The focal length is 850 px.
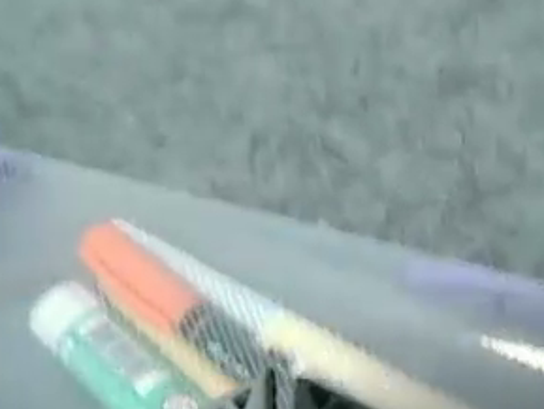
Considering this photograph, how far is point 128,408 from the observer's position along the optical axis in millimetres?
228

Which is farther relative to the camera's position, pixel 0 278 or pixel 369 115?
pixel 369 115

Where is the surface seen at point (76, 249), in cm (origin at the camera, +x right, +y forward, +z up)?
(-6.1, 27.3, -1.4)

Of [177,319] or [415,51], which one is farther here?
[415,51]

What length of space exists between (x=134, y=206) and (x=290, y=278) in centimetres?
5.9

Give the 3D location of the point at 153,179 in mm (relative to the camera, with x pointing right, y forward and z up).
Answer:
(-39, 287, 8)

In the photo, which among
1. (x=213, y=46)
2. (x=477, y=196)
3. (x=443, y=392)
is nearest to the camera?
(x=443, y=392)

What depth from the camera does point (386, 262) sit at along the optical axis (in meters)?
0.257

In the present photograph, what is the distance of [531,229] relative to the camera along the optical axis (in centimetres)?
25.9

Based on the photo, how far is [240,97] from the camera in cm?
30.6

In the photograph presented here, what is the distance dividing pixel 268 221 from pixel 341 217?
0.023 m

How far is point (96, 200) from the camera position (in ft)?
0.930

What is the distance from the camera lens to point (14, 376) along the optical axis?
24.9 centimetres

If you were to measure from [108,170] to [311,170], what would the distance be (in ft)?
0.223

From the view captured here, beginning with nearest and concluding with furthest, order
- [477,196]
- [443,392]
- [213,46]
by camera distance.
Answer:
[443,392] < [477,196] < [213,46]

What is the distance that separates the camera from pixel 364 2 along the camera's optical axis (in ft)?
1.076

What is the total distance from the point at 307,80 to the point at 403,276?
0.292 ft

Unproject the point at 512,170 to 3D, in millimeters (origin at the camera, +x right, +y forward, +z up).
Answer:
(79, 273, 11)

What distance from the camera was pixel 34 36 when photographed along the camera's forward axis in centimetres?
33.4

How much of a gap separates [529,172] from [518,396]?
0.080 m

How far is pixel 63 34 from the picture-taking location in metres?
0.333

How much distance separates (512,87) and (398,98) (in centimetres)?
4.0

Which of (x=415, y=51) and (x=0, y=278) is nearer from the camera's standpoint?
(x=0, y=278)
